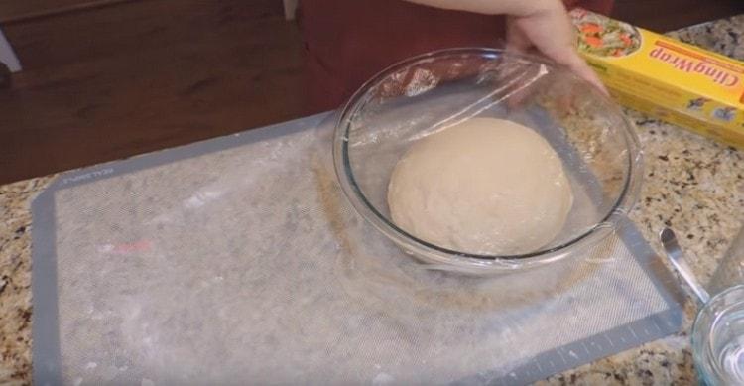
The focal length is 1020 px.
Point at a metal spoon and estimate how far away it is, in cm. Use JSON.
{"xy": [682, 263], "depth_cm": 82.7}
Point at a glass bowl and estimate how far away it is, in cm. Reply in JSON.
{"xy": [488, 95], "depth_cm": 94.9}
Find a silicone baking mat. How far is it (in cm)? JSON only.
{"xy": [301, 283], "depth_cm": 84.4}
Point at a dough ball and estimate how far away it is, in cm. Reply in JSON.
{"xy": [481, 190], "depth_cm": 85.5}
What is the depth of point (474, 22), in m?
1.003
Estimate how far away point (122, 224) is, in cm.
87.6
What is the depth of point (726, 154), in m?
0.914
